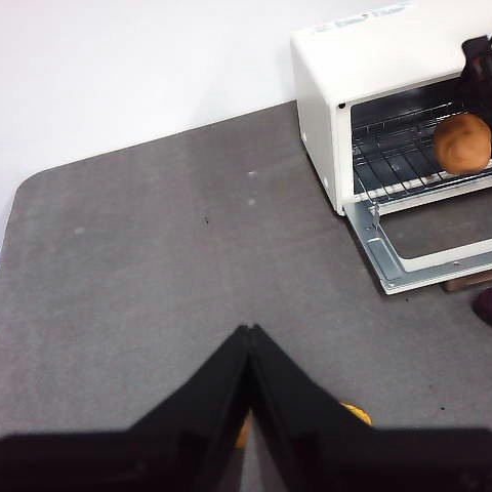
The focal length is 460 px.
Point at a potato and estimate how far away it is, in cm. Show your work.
Position in the image: (463, 141)
Edges: (462, 113), (462, 174)
Span in pixels = 174 - 113 = 61 px
Physical span ≈ 7.5 cm
Distance from the camera = focal length * physical span / span in pixels = 460 * 7.5 / 61 = 56.6 cm
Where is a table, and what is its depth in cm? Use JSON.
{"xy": [150, 267], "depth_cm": 67.3}
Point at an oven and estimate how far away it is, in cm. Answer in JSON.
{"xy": [323, 114], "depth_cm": 56.7}
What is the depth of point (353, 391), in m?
0.492
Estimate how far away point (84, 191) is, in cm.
83.6
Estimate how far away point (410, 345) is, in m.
0.513
